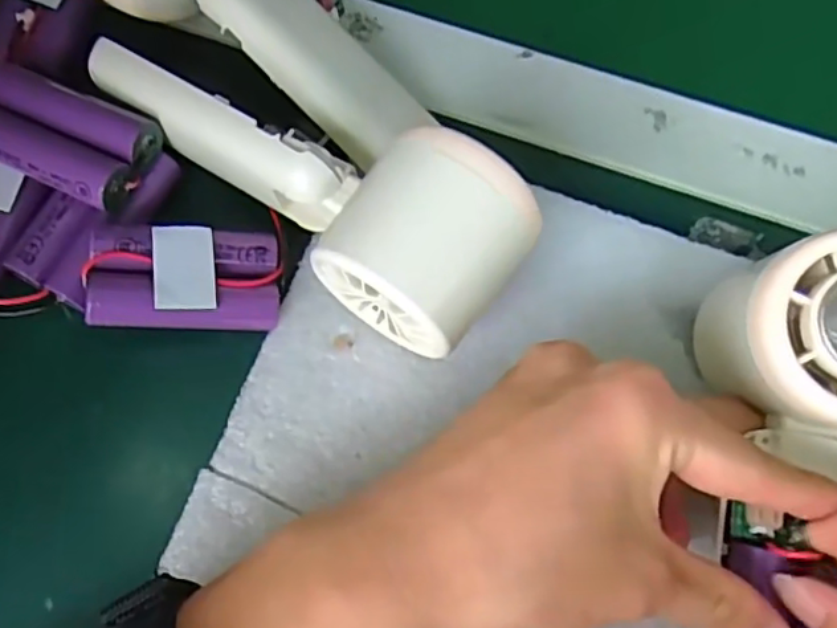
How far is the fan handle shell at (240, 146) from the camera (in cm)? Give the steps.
Edges: (90, 52), (343, 206)
Real size ≈ 10.1 cm
Size in pixels = sqrt((343 - 90)^2 + (206 - 52)^2) = 296 px
Focal length ≈ 760 px
Depth = focal length * real size / size in pixels = 760 * 10.1 / 296 = 25.9 cm
